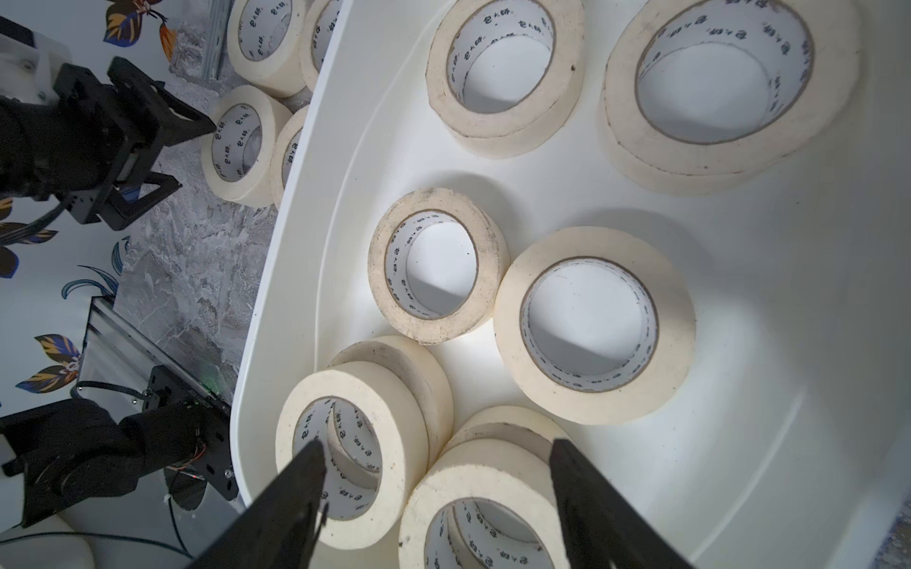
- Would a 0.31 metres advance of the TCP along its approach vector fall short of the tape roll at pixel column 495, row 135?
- no
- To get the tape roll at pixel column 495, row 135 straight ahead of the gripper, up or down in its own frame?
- up
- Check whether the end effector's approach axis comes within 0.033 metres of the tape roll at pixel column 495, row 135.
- no
